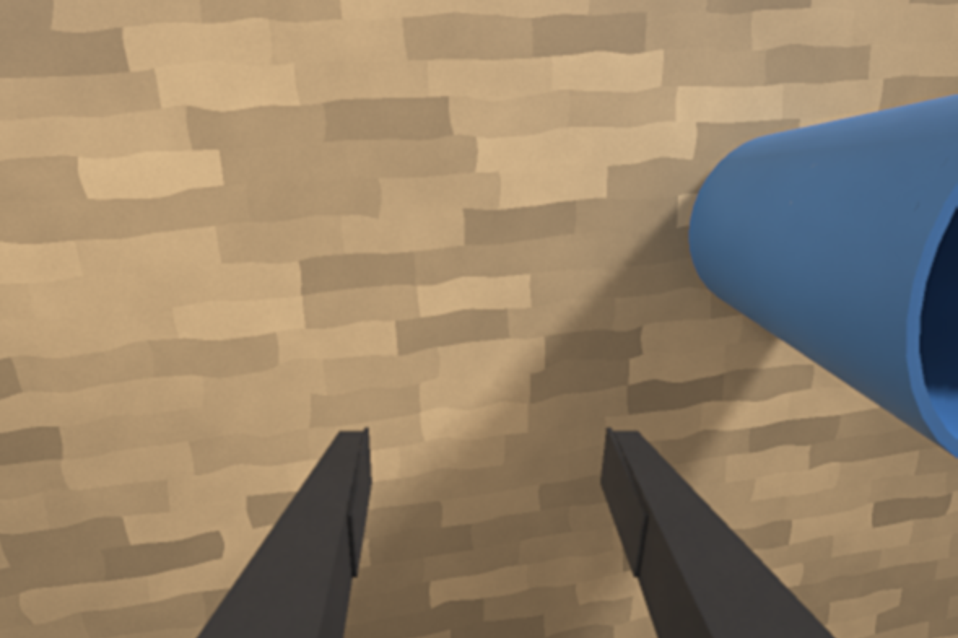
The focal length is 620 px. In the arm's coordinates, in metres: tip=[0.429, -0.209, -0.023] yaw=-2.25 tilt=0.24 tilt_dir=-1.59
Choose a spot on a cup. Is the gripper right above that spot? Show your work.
Cup: at (848, 253)
Where the gripper would land: (431, 351)
Error right in the picture ≈ 0.082 m
Error up in the picture ≈ 0.045 m
Picture right, in the arm's axes = (cos(yaw), sin(yaw)) = (cos(-2.25), sin(-2.25)) = (-0.628, -0.778)
Picture up, in the arm's axes = (-sin(yaw), cos(yaw)) = (0.778, -0.628)
Move = error right × picture right + error up × picture up = 0.082 × (-0.628, -0.778) + 0.045 × (0.778, -0.628) = (-0.016, -0.092) m
New position = tip + move = (0.429, -0.209) + (-0.016, -0.092) = (0.413, -0.301) m
Distance to move = √((-0.016)² + (-0.092)²) = 0.093 m
Lined up (within 0.02 m)? 0.093 ≥ 0.02, so no
